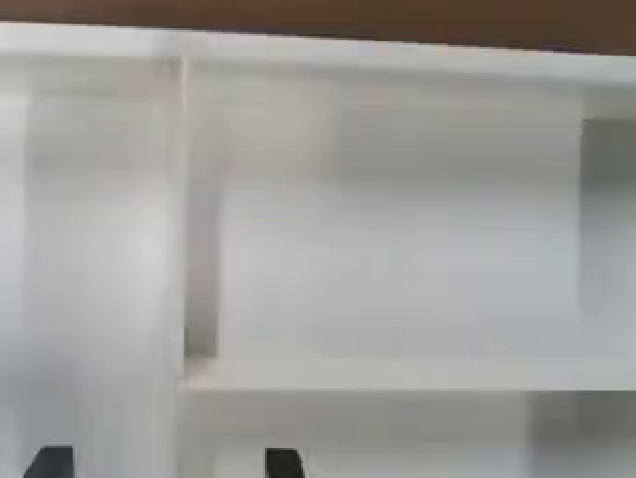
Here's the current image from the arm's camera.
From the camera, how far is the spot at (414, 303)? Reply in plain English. The depth of the spot at (414, 303) is 19.4 cm.
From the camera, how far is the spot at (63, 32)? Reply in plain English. The depth of the spot at (63, 32) is 14.6 cm.
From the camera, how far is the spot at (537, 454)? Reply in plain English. The depth of the spot at (537, 454) is 20.3 cm.
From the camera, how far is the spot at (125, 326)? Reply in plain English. The depth of the spot at (125, 326) is 17.5 cm.
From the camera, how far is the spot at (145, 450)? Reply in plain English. The depth of the spot at (145, 450) is 17.6 cm.
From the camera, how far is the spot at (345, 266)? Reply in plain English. The depth of the spot at (345, 266) is 18.9 cm.
